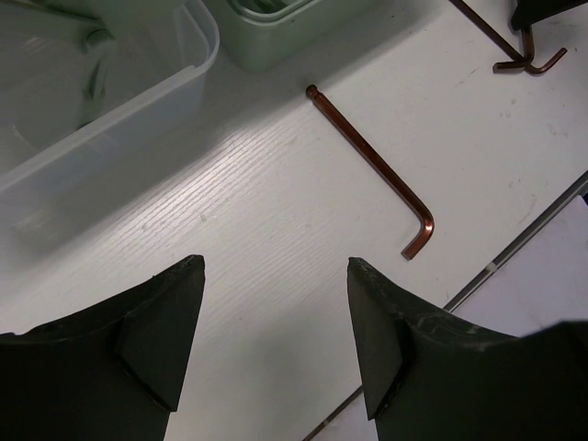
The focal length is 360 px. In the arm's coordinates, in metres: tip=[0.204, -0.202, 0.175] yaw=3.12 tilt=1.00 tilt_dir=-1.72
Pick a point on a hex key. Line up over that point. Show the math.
Hex key: at (323, 105)
Spot straight below the gripper: (244, 263)
Error right in the image ~ 0.067 m
Error up in the image ~ 0.141 m
Image right, in the arm's axes = (cos(yaw), sin(yaw)) = (cos(3.12), sin(3.12)) = (-1.000, 0.022)
Image up, in the arm's axes = (-sin(yaw), cos(yaw)) = (-0.022, -1.000)
Move = error right * image right + error up * image up = 0.067 * (-1.000, 0.022) + 0.141 * (-0.022, -1.000) = (-0.070, -0.140) m
New position = tip + move = (0.204, -0.202) + (-0.070, -0.140) = (0.134, -0.342) m
Distance to move = sqrt((-0.070)**2 + (-0.140)**2) = 0.157 m
Lined up to begin with (within 0.02 m)? 0.157 >= 0.02, so no
